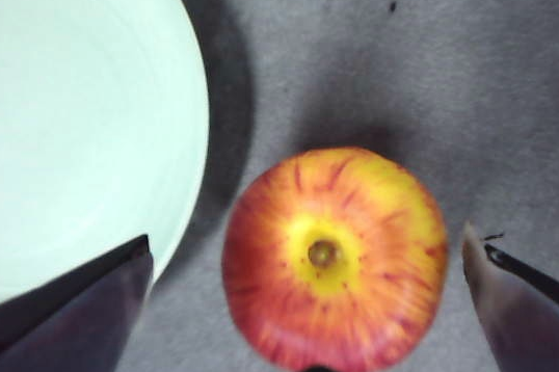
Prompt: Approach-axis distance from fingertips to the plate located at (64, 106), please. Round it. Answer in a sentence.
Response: Ignoring sideways offset, the plate located at (64, 106) is ahead of the fingertips along the gripper's axis by 3 in.

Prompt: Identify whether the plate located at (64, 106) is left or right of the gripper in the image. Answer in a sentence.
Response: For alignment with the plate located at (64, 106), the direction of travel is left.

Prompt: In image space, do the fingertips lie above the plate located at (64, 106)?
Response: No.

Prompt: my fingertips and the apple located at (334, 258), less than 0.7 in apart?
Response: Yes

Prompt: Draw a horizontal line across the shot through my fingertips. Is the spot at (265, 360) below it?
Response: Yes.

